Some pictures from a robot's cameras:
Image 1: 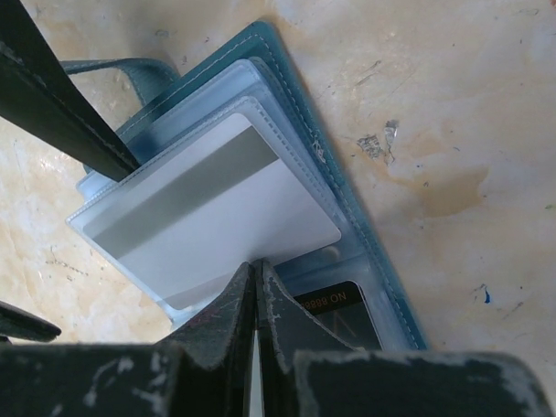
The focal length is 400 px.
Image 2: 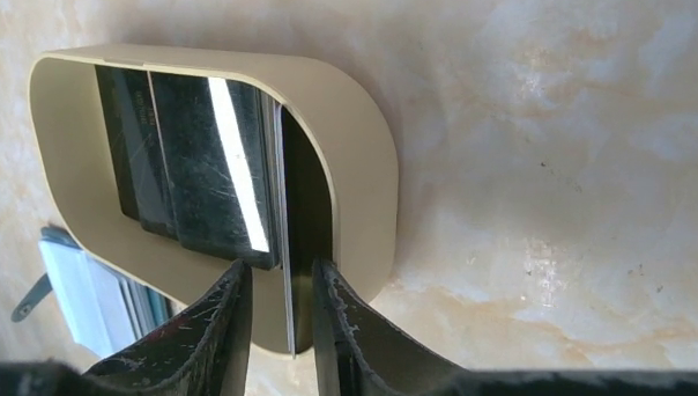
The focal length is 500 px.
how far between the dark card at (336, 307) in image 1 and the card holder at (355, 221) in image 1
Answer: Straight line: 29 mm.
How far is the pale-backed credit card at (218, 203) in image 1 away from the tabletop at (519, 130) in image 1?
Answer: The distance is about 90 mm.
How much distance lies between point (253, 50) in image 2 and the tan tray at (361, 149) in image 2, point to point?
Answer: I'd say 74 mm.
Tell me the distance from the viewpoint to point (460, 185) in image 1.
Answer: That's 117 mm.
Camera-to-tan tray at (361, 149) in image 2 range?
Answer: That's 151 mm.
